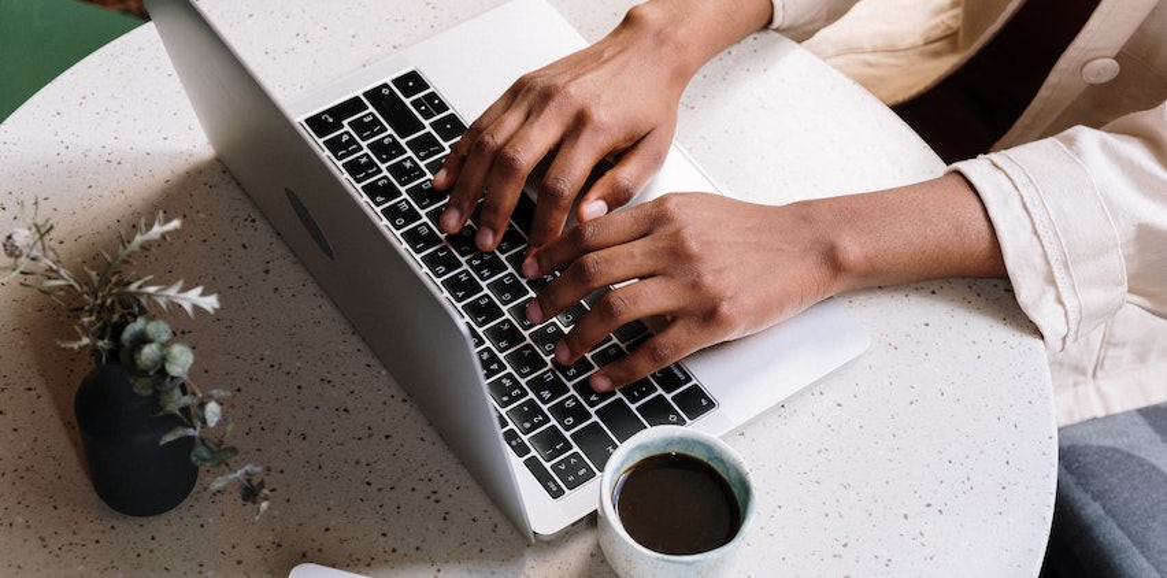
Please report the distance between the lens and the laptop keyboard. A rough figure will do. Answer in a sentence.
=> The range from the camera to the laptop keyboard is 93 cm.
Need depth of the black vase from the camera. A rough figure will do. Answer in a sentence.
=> As far as I can tell, the black vase is 81 cm from the camera.
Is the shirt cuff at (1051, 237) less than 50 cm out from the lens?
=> no
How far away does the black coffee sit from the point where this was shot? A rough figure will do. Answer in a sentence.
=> Along the camera's viewing axis, the black coffee is 82 cm out.
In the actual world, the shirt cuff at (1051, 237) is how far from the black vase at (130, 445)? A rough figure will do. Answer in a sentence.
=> The straight-line distance between the shirt cuff at (1051, 237) and the black vase at (130, 445) is 51 cm.
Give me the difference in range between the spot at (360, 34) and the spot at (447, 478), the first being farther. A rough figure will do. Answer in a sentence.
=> The spot at (360, 34) is more remote from the camera than the spot at (447, 478) by 18 cm.
